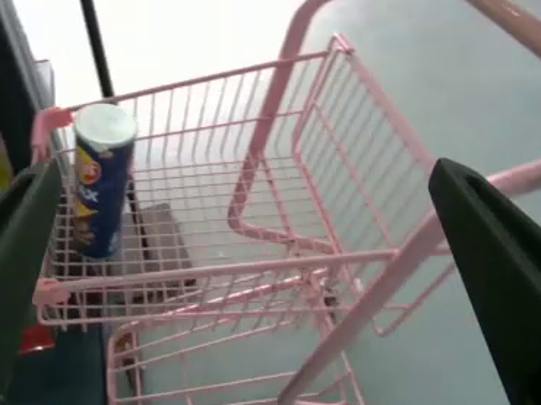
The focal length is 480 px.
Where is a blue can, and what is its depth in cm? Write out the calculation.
Pixel: (101, 180)
Opposite edges: (78, 182), (127, 182)
Apparent size = 127 − 78 = 49 px
Real size ≈ 5.5 cm
Distance from the camera = focal length × real size / apparent size = 480 × 5.5 / 49 = 53.9 cm
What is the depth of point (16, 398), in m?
1.00
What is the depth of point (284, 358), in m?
1.16
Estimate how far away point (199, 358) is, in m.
1.15
